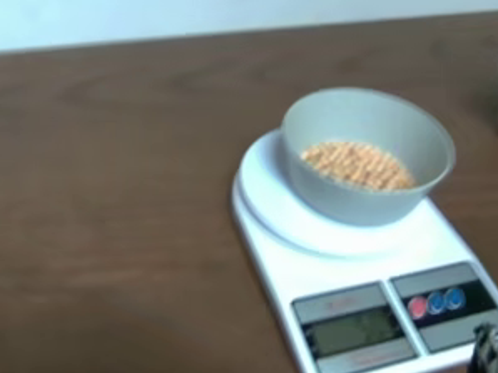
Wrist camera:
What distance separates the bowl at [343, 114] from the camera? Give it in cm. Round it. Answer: I'd say 43 centimetres.
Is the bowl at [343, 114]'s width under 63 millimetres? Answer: no
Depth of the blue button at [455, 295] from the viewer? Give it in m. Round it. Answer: About 0.36 metres from the camera.
